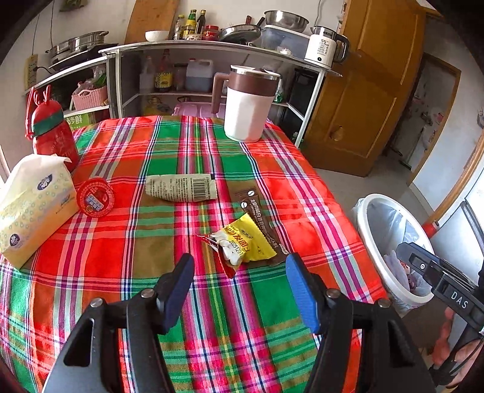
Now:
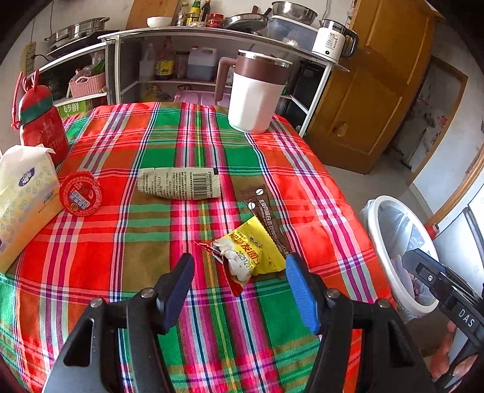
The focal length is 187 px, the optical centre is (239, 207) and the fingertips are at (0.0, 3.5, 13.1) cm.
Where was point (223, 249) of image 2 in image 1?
[218, 239]
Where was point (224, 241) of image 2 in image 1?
[219, 234]
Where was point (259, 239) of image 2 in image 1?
[249, 232]
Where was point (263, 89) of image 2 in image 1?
[255, 102]
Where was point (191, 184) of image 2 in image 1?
[191, 188]
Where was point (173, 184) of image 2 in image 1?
[176, 189]
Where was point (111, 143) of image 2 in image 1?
[119, 154]
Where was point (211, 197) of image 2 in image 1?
[209, 199]
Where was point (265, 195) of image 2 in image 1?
[256, 196]
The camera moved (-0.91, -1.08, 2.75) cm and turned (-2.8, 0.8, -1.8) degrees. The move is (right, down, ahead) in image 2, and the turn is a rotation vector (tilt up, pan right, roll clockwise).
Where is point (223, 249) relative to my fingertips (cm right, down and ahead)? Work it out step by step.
In image 1: (218, 239)
Lens distortion: small
With the camera's turn undone = (218, 239) rotated by (2.8, -0.8, 1.8) degrees = (215, 229)
Shift in y = 229 - 249 = -20 px
Pixels from centre = 229 - 207 = 22 px
Depth = (focal length × move down - pixels from centre × move ahead) / shift = (187 × (-1.08) - 22 × 2.75) / (-20) = (-201.96 - 60.5) / (-20) = -262.46 / (-20) = 13.1 cm
Right of the camera = (x - centre x) × depth / focal length = (223 - 239) × 13.1 / 187 = -1.1 cm
Down from the camera = (y - centre y) × depth / focal length = (249 - 207) × 13.1 / 187 = 2.9 cm
From the fingertips = (right, down, depth) - fingertips = (-1.1, 2.9, 13.1) - (0.0, 3.5, 13.1) = (-1.1, -0.6, 0.0) cm
If I closed now, would that point be between the fingertips? yes
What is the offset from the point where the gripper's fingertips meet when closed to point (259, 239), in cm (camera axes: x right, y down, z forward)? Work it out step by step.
In image 1: (249, 232)
Lens distortion: small
With the camera's turn undone = (249, 232) rotated by (2.8, -0.8, 1.8) degrees = (246, 223)
Shift in y = 223 - 239 = -16 px
Pixels from centre = 223 - 207 = 16 px
Depth = (focal length × move down - pixels from centre × move ahead) / shift = (187 × (-1.08) - 16 × 2.75) / (-16) = (-201.96 - 44) / (-16) = -245.96 / (-16) = 15.4 cm
Right of the camera = (x - centre x) × depth / focal length = (259 - 239) × 15.4 / 187 = 1.6 cm
Down from the camera = (y - centre y) × depth / focal length = (239 - 207) × 15.4 / 187 = 2.6 cm
From the fingertips = (right, down, depth) - fingertips = (1.6, 2.6, 15.4) - (0.0, 3.5, 13.1) = (1.6, -0.9, 2.3) cm
If I closed now, would that point be between the fingertips? no
